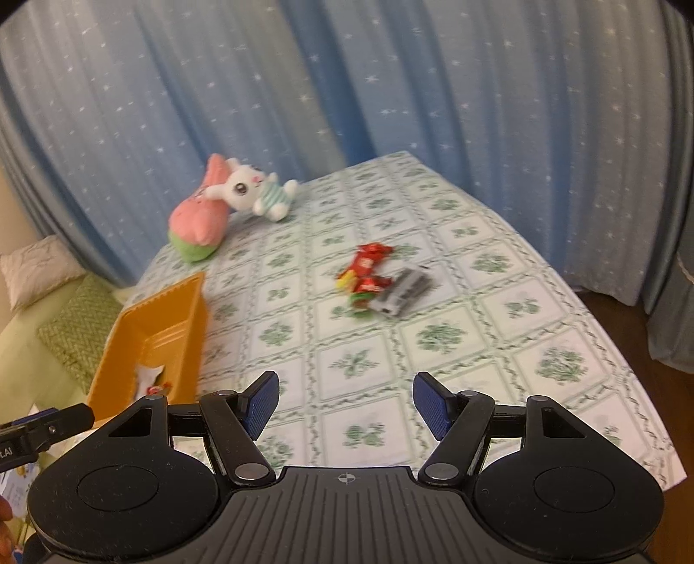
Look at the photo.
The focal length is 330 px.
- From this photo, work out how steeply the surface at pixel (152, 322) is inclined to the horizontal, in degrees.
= 74
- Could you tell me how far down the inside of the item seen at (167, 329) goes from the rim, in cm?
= 6.2
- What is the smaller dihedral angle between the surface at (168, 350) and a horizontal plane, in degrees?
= 1
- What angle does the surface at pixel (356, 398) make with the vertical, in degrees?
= 90
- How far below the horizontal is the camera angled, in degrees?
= 37
